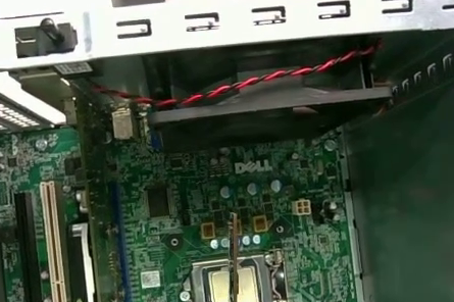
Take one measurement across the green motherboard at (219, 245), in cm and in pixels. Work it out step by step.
Physical size ≈ 24.3 cm
Edge pixels: (4, 269), (348, 231)
Apparent size = sqrt((348 - 4)^2 + (269 - 231)^2) = 346 px
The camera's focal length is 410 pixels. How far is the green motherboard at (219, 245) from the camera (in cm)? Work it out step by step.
Distance = focal length * physical size / apparent size = 410 * 24.3 / 346 = 28.8 cm
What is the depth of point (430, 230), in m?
0.203
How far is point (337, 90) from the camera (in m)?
0.150
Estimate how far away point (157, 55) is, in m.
0.144
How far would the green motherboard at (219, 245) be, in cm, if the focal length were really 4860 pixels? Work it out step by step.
Distance = focal length * physical size / apparent size = 4860 * 24.3 / 346 = 341.3 cm
